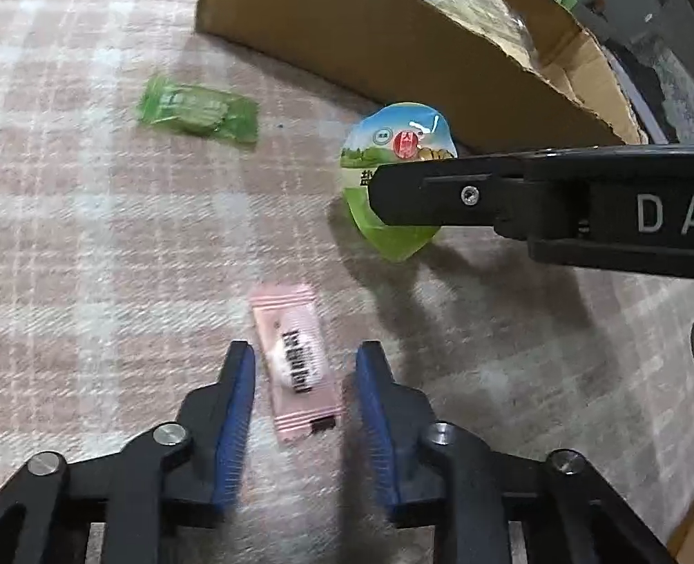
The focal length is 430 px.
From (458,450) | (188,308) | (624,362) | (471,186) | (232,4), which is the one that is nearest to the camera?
(458,450)

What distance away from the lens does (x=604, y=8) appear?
2.301 feet

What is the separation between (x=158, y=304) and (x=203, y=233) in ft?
0.10

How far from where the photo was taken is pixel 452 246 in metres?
0.18

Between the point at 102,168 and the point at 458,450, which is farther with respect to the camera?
the point at 102,168

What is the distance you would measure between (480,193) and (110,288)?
0.11 m

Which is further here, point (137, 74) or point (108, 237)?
point (137, 74)

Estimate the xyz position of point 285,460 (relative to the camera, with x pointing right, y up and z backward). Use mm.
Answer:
(-18, -55, -121)

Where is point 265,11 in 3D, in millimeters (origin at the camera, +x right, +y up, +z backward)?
(-33, 115, -153)

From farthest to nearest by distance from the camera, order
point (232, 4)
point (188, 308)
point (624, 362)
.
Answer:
point (624, 362) → point (232, 4) → point (188, 308)

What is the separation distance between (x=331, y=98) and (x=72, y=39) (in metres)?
0.12

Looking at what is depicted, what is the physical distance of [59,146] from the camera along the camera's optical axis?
0.12 metres

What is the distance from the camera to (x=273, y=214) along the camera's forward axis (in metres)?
0.15

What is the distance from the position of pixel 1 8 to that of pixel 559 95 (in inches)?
10.69

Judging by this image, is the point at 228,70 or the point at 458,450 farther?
the point at 228,70

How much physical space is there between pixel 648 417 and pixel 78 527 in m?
0.29

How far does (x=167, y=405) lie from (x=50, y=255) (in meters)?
0.06

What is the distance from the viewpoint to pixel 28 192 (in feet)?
0.36

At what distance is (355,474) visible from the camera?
12.8 centimetres

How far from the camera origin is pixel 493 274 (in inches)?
7.49

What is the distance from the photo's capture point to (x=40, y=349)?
0.324 ft

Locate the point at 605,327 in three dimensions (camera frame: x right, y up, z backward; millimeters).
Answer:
(154, -30, -219)

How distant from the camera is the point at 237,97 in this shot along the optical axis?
0.515ft
